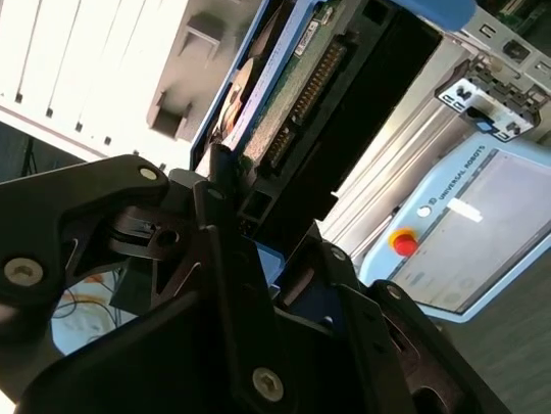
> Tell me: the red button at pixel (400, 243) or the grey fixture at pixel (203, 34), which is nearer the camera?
the grey fixture
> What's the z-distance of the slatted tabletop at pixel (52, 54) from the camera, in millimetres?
~477 mm
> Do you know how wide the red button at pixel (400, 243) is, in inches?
~1.6 in
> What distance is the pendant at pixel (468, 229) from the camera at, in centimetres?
~54.3 cm
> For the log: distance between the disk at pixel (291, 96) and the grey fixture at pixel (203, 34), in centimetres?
~32.7 cm
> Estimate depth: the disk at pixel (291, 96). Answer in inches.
~4.7 in
